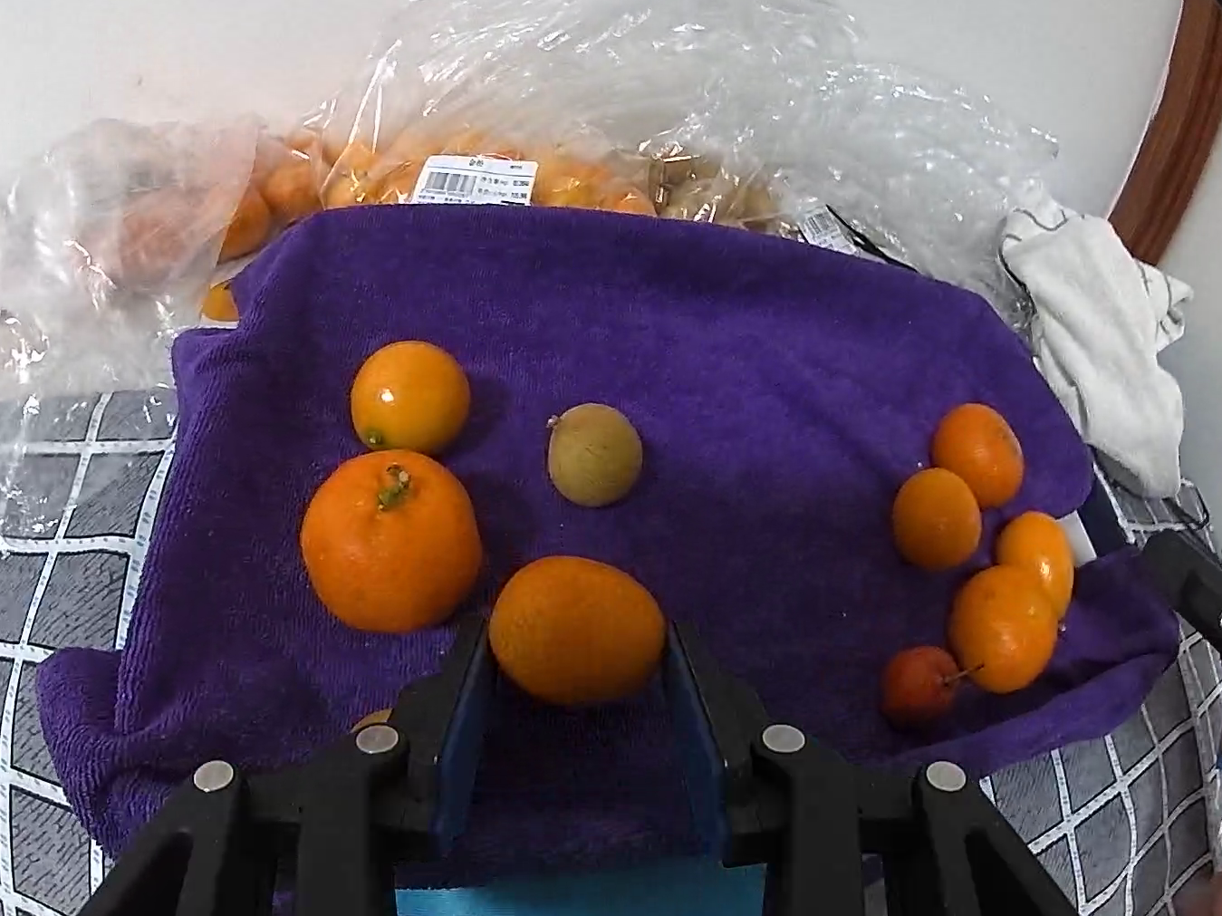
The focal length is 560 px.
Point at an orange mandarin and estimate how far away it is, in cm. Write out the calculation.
Location: (576, 630)
Opposite edges: (493, 604), (659, 662)
Size in pixels = √((659 − 493)² + (662 − 604)²) = 176 px
Physical size ≈ 3.5 cm
Distance from the camera = focal length × physical size ÷ size in pixels = 560 × 3.5 ÷ 176 = 11.1 cm
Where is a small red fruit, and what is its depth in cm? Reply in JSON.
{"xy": [916, 684], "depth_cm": 12.2}
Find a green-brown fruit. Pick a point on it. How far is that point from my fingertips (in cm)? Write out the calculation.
Where the fingertips would meet: at (576, 637), depth ≈ 13.1 cm
Green-brown fruit: at (594, 455), depth ≈ 14.4 cm
Forward = object depth − fingertip depth = 14.4 − 13.1 = 1.3 cm
Right of the fingertips ≈ 0.5 cm
Down from the fingertips ≈ -4.4 cm
Distance = √(forward² + right² + down²) = √(1.3² + 0.5² + (-4.4)²) = 4.6 cm
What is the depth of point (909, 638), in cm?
14.5
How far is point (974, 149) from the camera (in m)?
0.242
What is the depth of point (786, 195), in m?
0.236
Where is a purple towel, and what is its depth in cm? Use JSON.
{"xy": [724, 335], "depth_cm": 21.2}
